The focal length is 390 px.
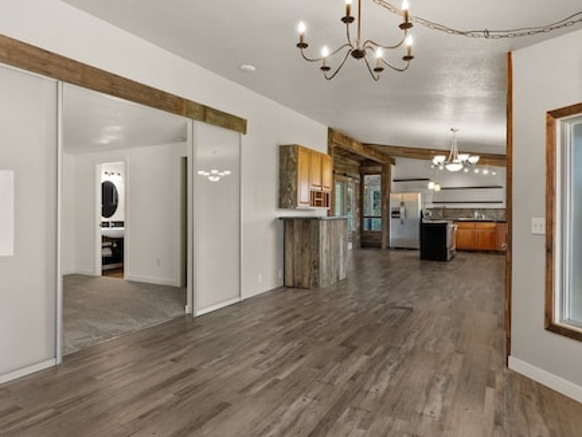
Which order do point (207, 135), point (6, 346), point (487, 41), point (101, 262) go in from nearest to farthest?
point (6, 346) → point (487, 41) → point (207, 135) → point (101, 262)

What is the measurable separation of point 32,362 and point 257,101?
415cm

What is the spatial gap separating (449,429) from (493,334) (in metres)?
2.17

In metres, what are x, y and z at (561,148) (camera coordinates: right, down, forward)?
(2.06, -0.53, 3.05)

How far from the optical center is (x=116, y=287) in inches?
254

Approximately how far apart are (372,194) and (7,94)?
11.9 m

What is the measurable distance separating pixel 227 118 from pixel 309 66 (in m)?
1.23

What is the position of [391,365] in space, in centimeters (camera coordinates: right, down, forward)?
(83, 120, 326)

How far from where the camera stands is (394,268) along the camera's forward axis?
8.69 m

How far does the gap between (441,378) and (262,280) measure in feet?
10.9

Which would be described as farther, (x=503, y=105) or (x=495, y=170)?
(x=495, y=170)

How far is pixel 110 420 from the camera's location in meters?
2.33

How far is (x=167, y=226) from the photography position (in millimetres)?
6790

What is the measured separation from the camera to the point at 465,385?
2915 millimetres

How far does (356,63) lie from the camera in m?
4.28

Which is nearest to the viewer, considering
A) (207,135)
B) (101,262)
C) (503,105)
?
(207,135)

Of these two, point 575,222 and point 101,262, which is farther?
point 101,262

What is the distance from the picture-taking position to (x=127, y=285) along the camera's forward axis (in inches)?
259

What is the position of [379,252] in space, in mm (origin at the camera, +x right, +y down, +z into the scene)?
(2681, 1015, 12017)

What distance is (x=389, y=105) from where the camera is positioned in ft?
19.8

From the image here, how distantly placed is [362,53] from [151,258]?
5.68 m

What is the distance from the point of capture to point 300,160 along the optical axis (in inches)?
245

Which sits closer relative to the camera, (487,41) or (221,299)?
(487,41)
